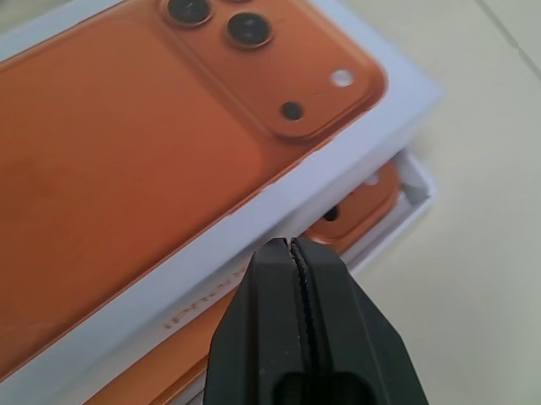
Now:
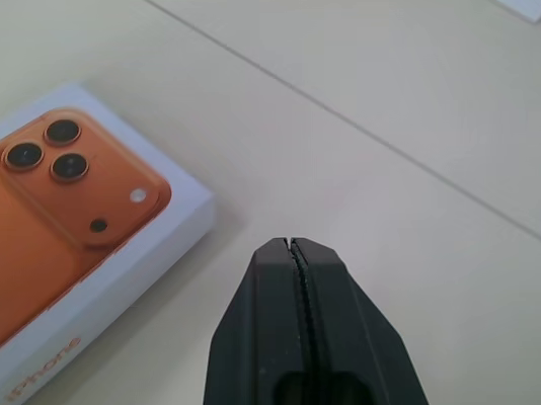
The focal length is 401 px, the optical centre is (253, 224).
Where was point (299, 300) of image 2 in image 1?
on the gripper
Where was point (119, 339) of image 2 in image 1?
hidden
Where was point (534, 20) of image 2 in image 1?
out of view
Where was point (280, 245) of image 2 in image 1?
on the gripper
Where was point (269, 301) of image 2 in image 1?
on the gripper
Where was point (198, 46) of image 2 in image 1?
out of view
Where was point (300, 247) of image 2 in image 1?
on the gripper
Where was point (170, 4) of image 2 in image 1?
out of view
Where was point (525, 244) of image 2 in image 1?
out of view
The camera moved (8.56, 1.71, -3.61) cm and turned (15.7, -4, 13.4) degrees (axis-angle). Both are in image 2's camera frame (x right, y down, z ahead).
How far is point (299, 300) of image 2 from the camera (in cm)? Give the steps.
Match in image 1: it moves with the camera, so can't triangulate
Depth: about 7.1 cm
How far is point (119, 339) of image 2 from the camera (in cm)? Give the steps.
Match in image 1: hidden, so can't triangulate
Depth: about 16.9 cm
